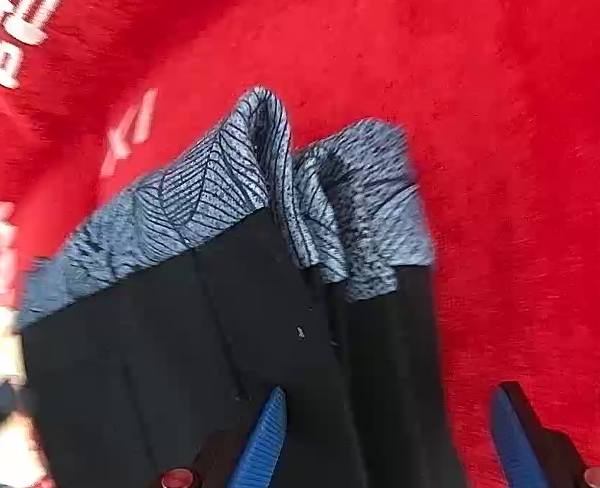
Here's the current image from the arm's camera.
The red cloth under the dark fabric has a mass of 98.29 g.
Taking depth into account, what's the distance between the point at 135,37 and the point at 187,320 (cm)?
28.1 centimetres
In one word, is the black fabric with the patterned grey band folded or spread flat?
Folded
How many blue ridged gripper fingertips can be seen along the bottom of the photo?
There are two blue ridged fingertips.
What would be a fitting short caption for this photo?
Dark patterned fabric on red cloth
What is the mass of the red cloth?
The red cloth has a mass of 98.29 g.
